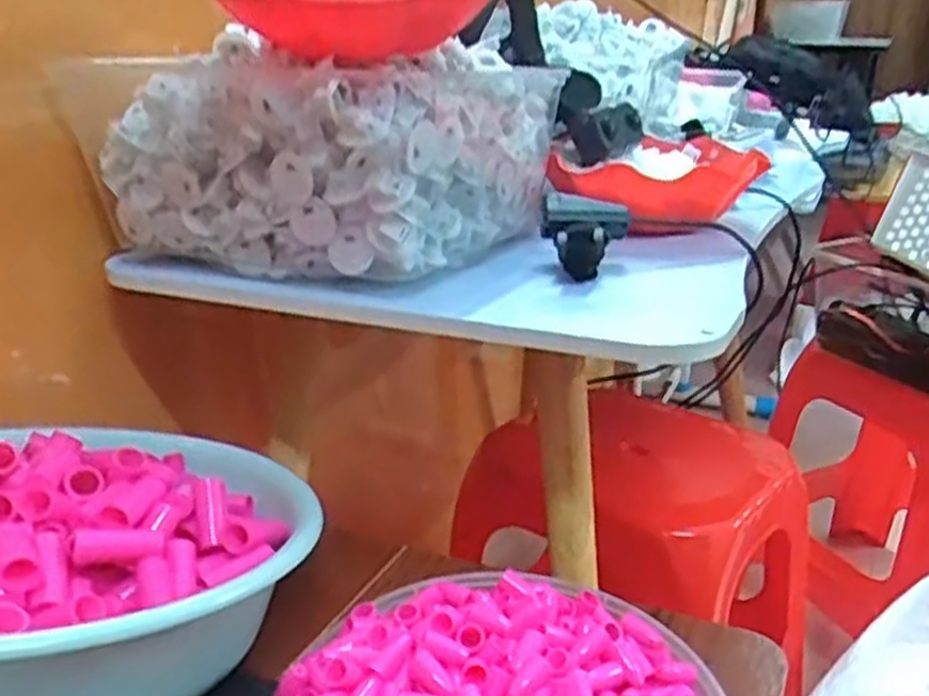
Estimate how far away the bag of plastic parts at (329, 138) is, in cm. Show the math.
Opposite edges: (101, 146), (545, 175)
Physical size ≈ 35.7 cm
Apparent size = √((545 - 101)² + (175 - 146)²) = 445 px
Focal length ≈ 840 px
Distance = focal length × physical size / apparent size = 840 × 35.7 / 445 = 67.4 cm
